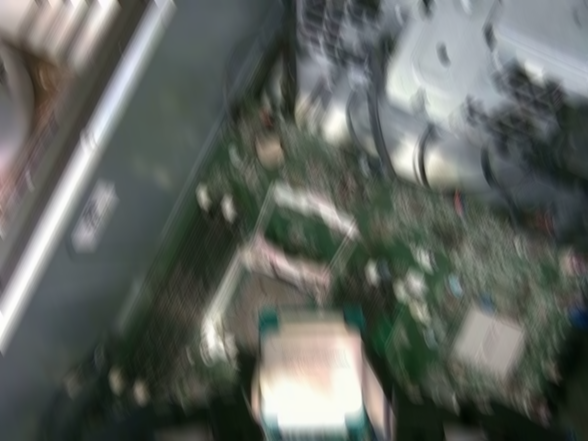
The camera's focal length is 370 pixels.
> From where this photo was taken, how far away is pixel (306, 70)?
Approx. 30.5 cm.
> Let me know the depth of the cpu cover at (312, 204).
Approx. 28.1 cm.
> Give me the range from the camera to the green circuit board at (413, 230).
Approx. 28.0 cm.
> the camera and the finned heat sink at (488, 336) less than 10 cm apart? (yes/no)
No.
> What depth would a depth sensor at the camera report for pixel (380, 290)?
Approx. 27.1 cm.
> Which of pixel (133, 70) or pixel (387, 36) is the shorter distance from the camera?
Pixel (133, 70).
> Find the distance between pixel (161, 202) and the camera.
Approx. 24.0 cm.
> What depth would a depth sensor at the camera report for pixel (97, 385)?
Approx. 27.3 cm.
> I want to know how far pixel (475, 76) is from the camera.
Approx. 20.2 cm.
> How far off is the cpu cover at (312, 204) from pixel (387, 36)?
Approx. 12.4 cm.
